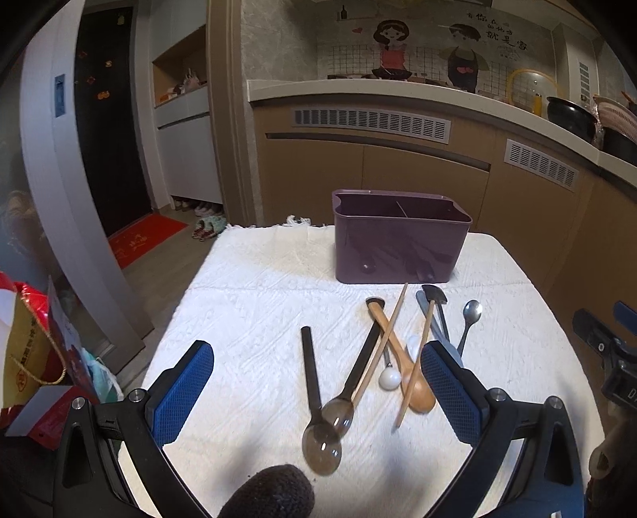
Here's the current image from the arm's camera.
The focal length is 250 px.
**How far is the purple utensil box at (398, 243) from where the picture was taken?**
297 millimetres

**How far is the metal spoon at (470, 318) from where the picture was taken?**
277 millimetres

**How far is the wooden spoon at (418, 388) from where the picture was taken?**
205 millimetres

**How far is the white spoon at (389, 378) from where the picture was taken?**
214 millimetres

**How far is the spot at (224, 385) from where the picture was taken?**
220 millimetres

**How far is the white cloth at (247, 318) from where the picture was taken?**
295 millimetres

